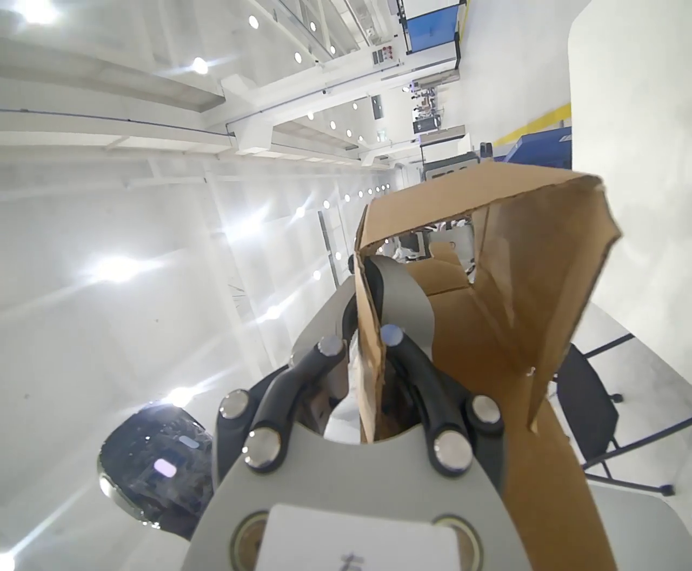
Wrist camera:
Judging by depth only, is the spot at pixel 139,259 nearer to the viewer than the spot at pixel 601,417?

No.

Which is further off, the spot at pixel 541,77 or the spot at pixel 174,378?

The spot at pixel 174,378.

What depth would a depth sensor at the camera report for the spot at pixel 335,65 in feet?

16 feet.

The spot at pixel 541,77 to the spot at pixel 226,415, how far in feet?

10 feet.

